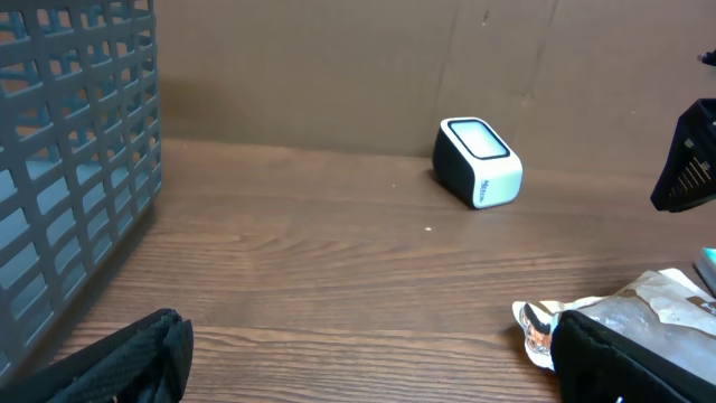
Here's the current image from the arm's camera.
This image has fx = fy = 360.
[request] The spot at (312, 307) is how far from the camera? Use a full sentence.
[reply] The z-distance from the camera to the spot at (312, 307) is 31.7 cm.
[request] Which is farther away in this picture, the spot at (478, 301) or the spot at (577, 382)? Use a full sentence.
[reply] Of the spot at (478, 301) and the spot at (577, 382), the one farther from the camera is the spot at (478, 301).
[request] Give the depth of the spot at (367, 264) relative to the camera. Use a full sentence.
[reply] Looking through the camera, the spot at (367, 264) is about 37.4 cm away.
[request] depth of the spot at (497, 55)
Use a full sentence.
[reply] Looking through the camera, the spot at (497, 55) is about 55.7 cm away.
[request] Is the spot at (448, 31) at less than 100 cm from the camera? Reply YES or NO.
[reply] YES.
